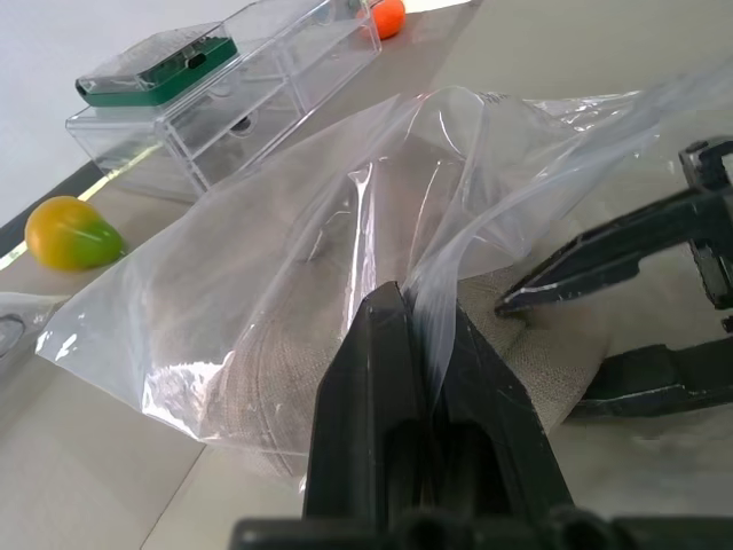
The spot at pixel (75, 210) appears at a camera distance of 0.36 metres.
The spot at pixel (236, 415) appears at a camera distance of 0.14 metres.
Of the spot at pixel (389, 377) and the spot at pixel (95, 78), nearest the camera position is the spot at pixel (389, 377).
The spot at pixel (683, 354) is at a depth of 0.14 metres.
Seen from the camera, the spot at pixel (225, 371) lies at a depth of 0.14 metres.
